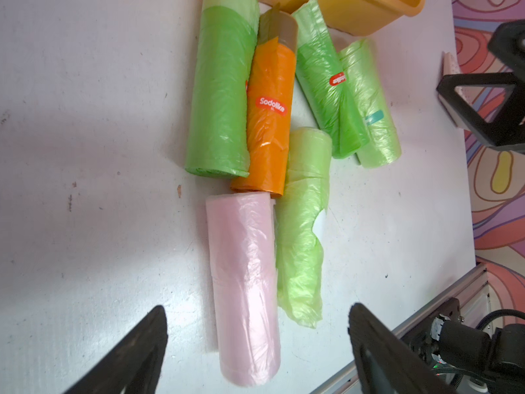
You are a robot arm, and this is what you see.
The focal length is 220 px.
The light green roll at 378,153: which way does the pink roll at 240,219 have to move to get there, right or left?
Right.
From the orange roll at 270,82, is the gripper toward the left or right edge of the image?
Left.
Does the light green roll at 378,153 have to move farther from or closer to the camera to get to the pink roll at 240,219?
Closer.
If the orange roll at 270,82 is the reference, is the light green roll at 378,153 farther from the camera or closer?
Farther.
To reach the orange roll at 270,82 in this image, which way should the light green roll at 378,153 go vertically?
Up.
